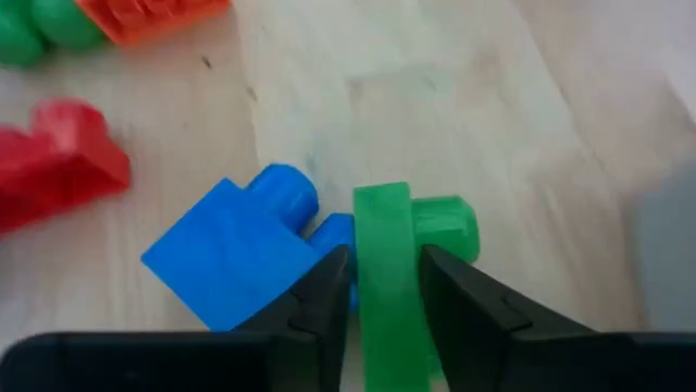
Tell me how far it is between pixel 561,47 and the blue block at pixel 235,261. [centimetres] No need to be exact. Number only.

16

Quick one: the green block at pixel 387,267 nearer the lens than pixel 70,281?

Yep.

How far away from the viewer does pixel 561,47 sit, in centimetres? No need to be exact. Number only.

16

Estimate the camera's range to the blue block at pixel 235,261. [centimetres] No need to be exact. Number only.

11

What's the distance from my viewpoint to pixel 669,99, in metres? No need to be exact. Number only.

0.14

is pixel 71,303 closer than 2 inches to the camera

Nope.

